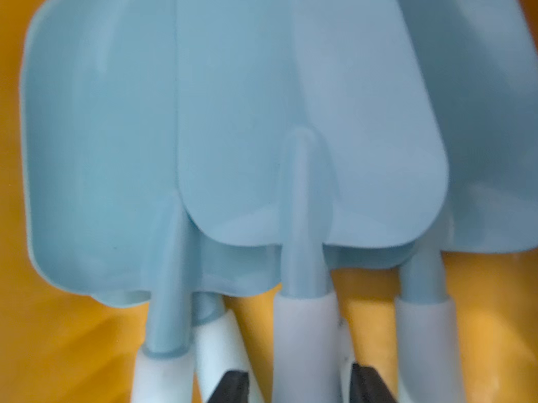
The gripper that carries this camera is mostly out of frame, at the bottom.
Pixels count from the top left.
What left-right shift would put the TCP in line with the yellow plastic tub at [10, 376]?
(1) left 75 millimeters
(2) right 75 millimeters
=> (1) left 75 millimeters
